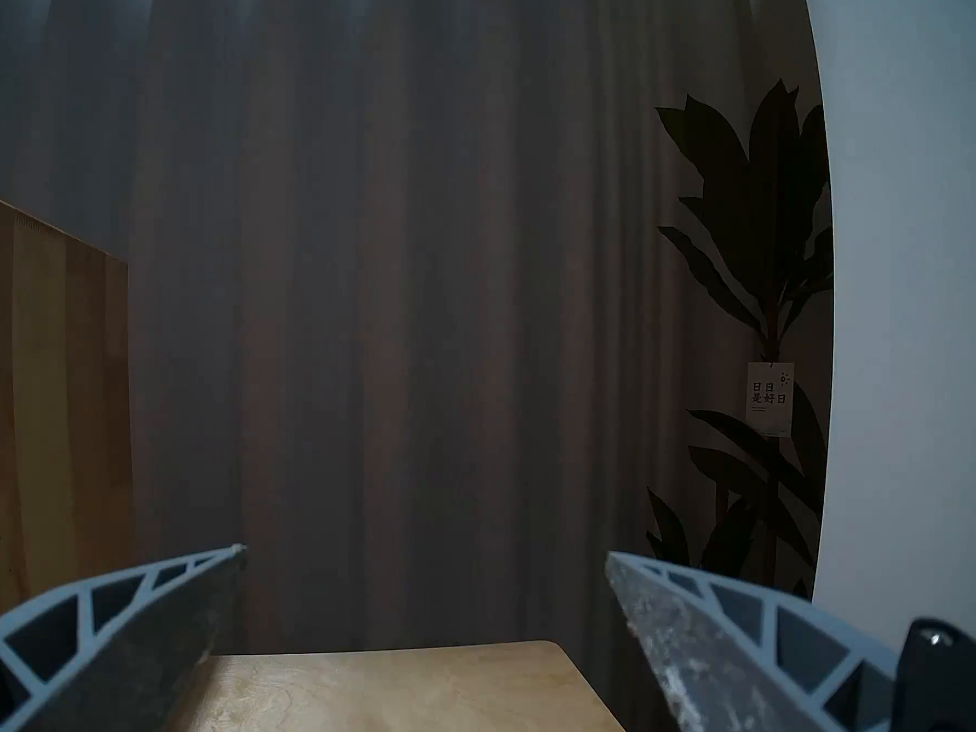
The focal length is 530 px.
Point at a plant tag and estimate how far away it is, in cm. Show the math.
Position in the image: (767, 378)
Endpoints: (769, 436), (770, 362)
Apparent size = √((770 - 769)² + (436 - 362)²) = 74 px
Real size ≈ 12.5 cm
Distance from the camera = focal length × real size / apparent size = 530 × 12.5 / 74 = 89.5 cm
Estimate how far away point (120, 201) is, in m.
0.988
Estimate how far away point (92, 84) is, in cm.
96.2
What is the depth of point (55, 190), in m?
0.957
